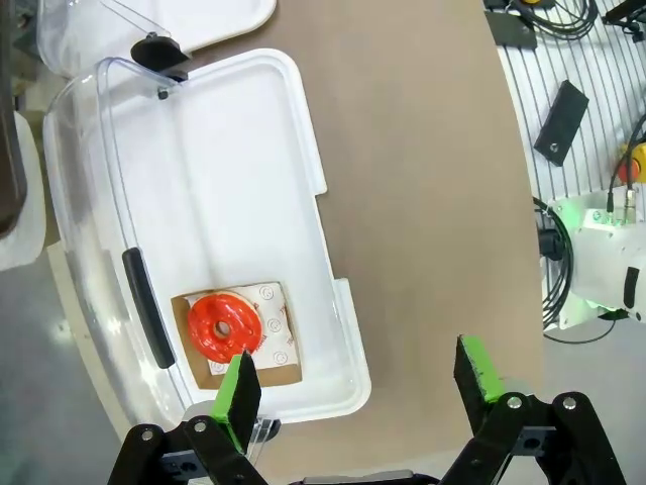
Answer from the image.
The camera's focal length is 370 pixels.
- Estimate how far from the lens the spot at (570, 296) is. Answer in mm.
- about 539 mm
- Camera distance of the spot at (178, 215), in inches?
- about 16.9 in
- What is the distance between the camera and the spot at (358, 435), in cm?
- about 47.6 cm
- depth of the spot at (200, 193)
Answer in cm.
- about 42.1 cm
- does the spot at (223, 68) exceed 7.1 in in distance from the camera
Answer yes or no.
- yes
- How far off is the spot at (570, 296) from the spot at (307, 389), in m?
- about 0.477 m
